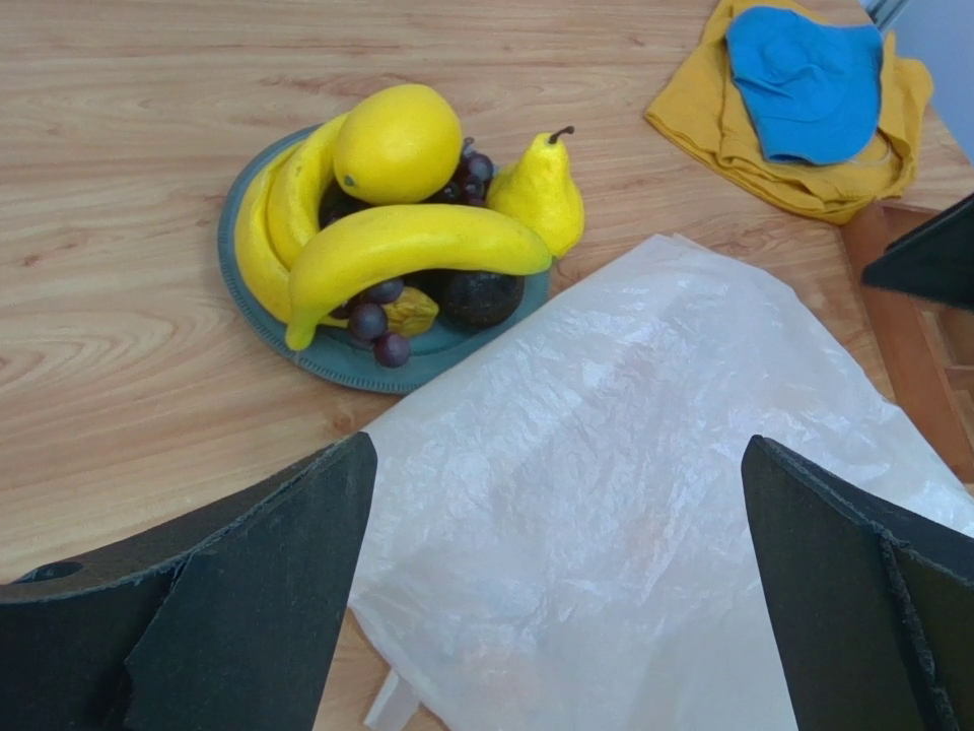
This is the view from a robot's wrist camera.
Could you estimate how far the pear is from the fingertips of the gripper? Report lengths in cm. Answer in JSON. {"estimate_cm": 31}
Which way to the round yellow fruit at (x=395, y=140) from the tool tip, left or right? Answer in JSON. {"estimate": "left"}
How far past the fingertips, in the pointing direction, is the dark fruit at (x=479, y=297)? Report lengths in cm. Answer in JSON. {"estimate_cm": 22}
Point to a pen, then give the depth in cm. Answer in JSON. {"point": null, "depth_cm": null}
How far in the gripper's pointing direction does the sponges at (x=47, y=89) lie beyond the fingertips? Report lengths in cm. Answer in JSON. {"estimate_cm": null}
